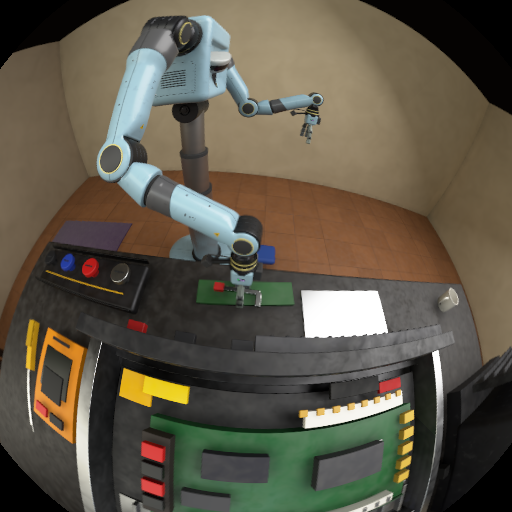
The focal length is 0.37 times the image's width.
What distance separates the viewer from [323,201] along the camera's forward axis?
219.0 cm

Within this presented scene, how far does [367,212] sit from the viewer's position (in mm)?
2202

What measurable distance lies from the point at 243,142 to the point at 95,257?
2063 millimetres

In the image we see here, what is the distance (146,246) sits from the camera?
152.5cm

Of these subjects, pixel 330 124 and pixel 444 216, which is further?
pixel 444 216

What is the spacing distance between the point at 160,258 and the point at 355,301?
2.329ft

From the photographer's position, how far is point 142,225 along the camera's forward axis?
1671 mm

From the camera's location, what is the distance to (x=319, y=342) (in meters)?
0.308

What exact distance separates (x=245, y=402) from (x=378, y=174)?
2905 mm

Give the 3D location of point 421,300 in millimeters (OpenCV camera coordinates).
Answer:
(753, 202, 622)

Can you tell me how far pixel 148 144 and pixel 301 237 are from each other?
230.1 centimetres

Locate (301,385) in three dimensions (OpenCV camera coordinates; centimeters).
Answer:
(11.5, 32.9, 39.8)

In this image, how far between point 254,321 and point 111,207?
7.544 ft

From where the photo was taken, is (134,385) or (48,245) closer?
(134,385)

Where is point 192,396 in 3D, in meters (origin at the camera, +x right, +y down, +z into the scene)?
(-0.144, 0.318, 0.334)

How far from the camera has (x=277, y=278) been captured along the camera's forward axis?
2.076 feet

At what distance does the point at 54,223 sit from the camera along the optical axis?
5.161 feet

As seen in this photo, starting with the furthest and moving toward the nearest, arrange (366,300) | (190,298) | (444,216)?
(444,216) > (366,300) > (190,298)

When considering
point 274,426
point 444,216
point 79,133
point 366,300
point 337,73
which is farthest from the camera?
point 444,216

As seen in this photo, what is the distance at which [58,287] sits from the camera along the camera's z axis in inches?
16.75

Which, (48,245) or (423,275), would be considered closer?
(48,245)

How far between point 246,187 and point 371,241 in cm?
158.3

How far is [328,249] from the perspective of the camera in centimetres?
171.5
